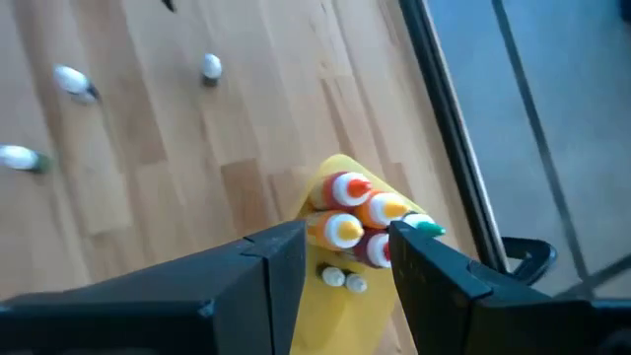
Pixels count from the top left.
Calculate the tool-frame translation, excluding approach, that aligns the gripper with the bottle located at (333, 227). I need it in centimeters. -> left by 0.1 and down by 7.0
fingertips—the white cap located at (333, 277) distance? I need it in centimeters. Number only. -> 21.8
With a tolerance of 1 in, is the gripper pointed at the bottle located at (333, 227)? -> no
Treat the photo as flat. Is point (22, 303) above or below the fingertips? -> below
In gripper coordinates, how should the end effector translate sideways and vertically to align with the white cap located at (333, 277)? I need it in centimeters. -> right by 0.1 and down by 14.5
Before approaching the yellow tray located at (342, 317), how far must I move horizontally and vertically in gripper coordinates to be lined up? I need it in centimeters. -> right by 1.2 and down by 20.9
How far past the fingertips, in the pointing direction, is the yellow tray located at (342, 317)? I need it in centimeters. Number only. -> 17.8
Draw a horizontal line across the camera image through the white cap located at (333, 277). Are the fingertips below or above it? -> above
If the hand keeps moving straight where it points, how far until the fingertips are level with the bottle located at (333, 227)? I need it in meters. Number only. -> 0.129
